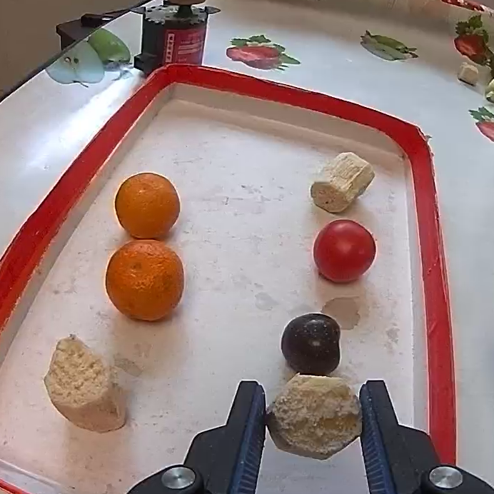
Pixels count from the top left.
Reading the picture like a line of English text, which of the red tomato seen at (x=345, y=245) or the beige chunk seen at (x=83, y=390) would you reach last?
The red tomato.

When passing the beige chunk over to the red tomato seen at (x=345, y=245), does the object travel rightward in the photo?
Yes.

To slide the orange seen at (x=143, y=271) toward the centre of the photo, which side of it should you push on, right or left?
Left.

Which half of the photo, left or right, would you crop off to keep the orange seen at (x=143, y=271)?
Right.

Does the red tomato seen at (x=345, y=245) fail to be farther from the lens than the beige chunk?
No.

